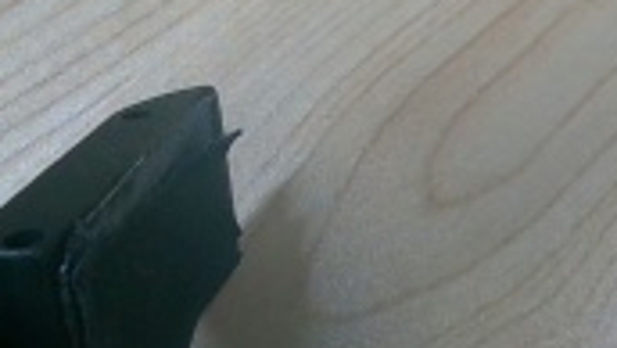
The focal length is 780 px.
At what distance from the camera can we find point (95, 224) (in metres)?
0.07

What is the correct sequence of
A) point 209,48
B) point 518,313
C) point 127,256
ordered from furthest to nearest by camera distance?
point 209,48 → point 518,313 → point 127,256

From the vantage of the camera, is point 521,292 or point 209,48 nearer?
point 521,292

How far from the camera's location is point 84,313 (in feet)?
0.23

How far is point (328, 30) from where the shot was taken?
11.8 cm

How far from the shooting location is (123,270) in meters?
0.07

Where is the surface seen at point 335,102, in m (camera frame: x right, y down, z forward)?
(0.004, -0.010, 0.113)

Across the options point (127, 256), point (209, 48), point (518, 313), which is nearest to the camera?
point (127, 256)

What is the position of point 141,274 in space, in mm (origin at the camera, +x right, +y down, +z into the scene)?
(-15, 9, 77)

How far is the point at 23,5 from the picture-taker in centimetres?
13.0

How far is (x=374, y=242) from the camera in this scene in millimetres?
105

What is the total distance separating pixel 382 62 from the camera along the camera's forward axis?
0.11m

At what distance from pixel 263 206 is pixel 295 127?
0.01m

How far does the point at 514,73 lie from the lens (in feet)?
0.36

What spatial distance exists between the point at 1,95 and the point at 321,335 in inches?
2.36

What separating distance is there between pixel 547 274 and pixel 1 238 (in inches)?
2.47

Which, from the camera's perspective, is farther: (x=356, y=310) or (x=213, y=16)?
(x=213, y=16)

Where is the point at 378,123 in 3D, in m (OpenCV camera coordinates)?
(0.010, -0.007, 0.111)

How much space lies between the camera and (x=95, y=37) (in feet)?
0.41

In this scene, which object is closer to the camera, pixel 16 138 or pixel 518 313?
pixel 518 313

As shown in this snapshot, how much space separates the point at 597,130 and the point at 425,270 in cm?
3.1

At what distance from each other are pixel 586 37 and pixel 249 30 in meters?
0.05

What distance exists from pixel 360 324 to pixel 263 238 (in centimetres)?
1.8
